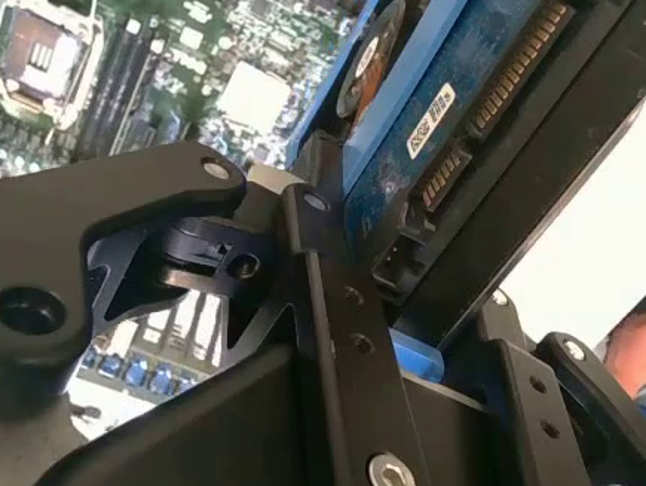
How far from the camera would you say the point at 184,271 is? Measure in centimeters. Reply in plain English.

The point at 184,271 sits 10.8 centimeters from the camera.

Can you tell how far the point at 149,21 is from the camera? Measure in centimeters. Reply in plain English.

Relative to the camera, the point at 149,21 sits at a depth of 45.6 centimeters.

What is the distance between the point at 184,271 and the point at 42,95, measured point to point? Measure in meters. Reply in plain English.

As the crow flies, the point at 184,271 to the point at 42,95 is 0.452 meters.

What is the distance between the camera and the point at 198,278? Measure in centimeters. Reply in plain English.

From the viewpoint of this photo, the point at 198,278 is 10.9 centimeters away.

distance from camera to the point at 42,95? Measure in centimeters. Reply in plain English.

From where the picture was taken, the point at 42,95 is about 48.9 centimeters away.

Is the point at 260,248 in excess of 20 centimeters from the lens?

No

